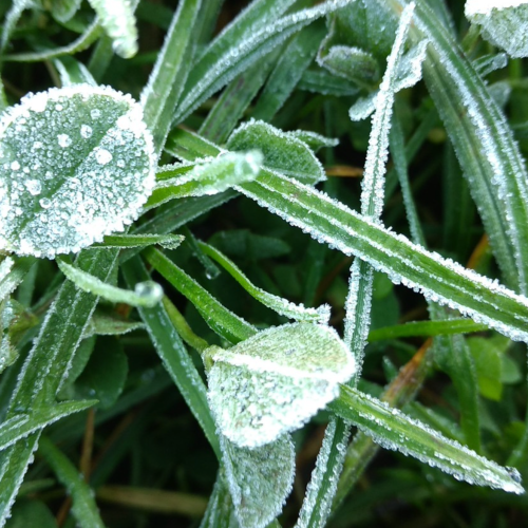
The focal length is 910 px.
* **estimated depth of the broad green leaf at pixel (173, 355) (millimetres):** 108
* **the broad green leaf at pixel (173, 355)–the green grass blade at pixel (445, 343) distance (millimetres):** 35
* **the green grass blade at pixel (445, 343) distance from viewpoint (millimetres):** 116
